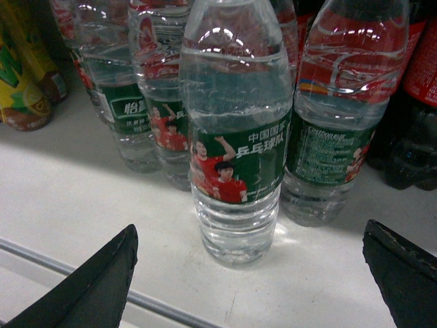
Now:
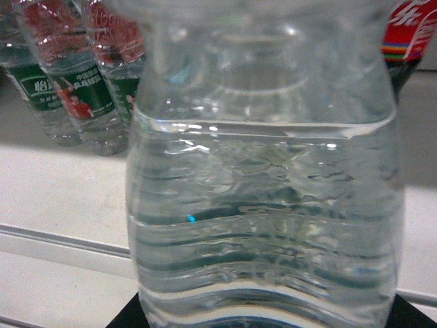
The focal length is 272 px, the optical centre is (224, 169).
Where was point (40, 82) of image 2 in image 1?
[132, 104]
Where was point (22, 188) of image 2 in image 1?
[93, 220]
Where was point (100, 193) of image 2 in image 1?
[183, 242]
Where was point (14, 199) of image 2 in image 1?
[84, 234]
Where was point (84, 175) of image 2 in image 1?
[162, 213]
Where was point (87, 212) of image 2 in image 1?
[168, 266]
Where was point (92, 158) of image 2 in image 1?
[170, 192]
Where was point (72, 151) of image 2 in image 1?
[146, 179]
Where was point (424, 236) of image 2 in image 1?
out of view
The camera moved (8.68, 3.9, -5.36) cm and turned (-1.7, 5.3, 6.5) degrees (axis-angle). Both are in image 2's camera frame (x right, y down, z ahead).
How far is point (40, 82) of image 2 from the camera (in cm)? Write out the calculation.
In image 1: (132, 104)
Lens distortion: small
With the camera's turn undone = (132, 104) rotated by (1.7, -5.3, -6.5) degrees = (95, 106)
Disparity in x = 95 - 40 = 55 px
Pixels from centre = 95 - 224 = -129 px
Depth = (focal length · move right - pixels from centre · move ahead) / disparity = (272 · 8.68 - (-129) · (-5.36)) / 55 = (2360.96 - 691.44) / 55 = 1669.52 / 55 = 30.4 cm
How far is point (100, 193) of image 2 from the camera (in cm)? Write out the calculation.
In image 1: (183, 242)
Lens distortion: small
With the camera's turn undone = (183, 242) rotated by (1.7, -5.3, -6.5) degrees = (166, 240)
Disparity in x = 166 - 100 = 66 px
Pixels from centre = 166 - 224 = -58 px
Depth = (focal length · move right - pixels from centre · move ahead) / disparity = (272 · 8.68 - (-58) · (-5.36)) / 66 = (2360.96 - 310.88) / 66 = 2050.08 / 66 = 31.1 cm
